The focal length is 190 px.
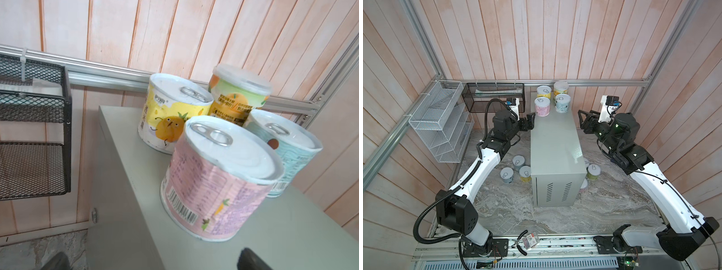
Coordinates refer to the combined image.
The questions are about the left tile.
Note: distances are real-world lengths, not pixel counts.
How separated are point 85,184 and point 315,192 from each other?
2.463 feet

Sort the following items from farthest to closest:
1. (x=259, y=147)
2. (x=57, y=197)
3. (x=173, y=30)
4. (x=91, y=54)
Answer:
(x=57, y=197), (x=173, y=30), (x=91, y=54), (x=259, y=147)

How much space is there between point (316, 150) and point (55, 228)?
1.773 ft

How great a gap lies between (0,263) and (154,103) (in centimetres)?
45.8

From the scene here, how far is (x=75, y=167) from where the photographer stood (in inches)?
15.86

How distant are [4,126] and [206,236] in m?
0.368

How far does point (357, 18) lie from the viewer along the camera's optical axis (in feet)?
1.976

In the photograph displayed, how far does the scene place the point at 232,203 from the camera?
12.7 cm

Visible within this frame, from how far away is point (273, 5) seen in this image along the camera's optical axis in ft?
1.516

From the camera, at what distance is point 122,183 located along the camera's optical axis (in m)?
0.180

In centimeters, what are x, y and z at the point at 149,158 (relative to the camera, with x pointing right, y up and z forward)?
(-3.3, -2.5, 20.2)

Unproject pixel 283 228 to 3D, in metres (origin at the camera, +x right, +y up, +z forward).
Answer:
(0.097, -0.083, 0.190)

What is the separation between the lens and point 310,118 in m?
0.717

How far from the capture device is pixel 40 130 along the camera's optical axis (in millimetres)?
328

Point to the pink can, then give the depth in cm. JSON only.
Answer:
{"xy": [216, 179], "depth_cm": 12.2}

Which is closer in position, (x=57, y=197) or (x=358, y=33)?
(x=57, y=197)

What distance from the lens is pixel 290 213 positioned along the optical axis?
0.215 m

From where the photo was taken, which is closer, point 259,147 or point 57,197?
point 259,147
